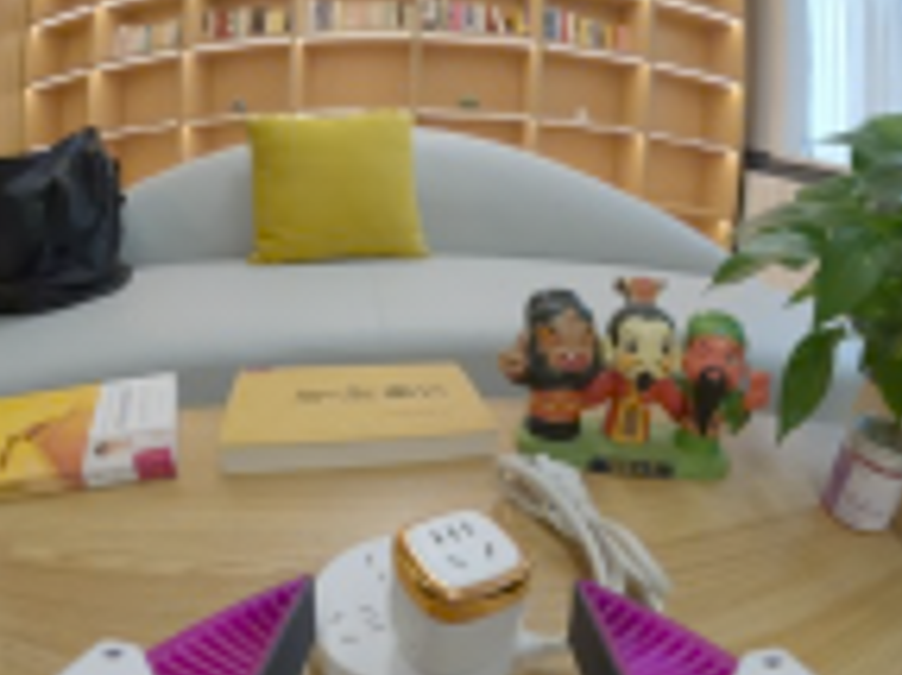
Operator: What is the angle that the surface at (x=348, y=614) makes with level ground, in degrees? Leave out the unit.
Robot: 2
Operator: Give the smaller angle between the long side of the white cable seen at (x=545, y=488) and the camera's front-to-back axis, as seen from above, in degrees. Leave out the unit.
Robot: 30
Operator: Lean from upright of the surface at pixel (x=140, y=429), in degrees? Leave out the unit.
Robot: 88
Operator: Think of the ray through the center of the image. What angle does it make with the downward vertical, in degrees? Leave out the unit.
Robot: 70
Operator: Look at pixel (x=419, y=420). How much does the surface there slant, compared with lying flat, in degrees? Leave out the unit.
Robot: 3
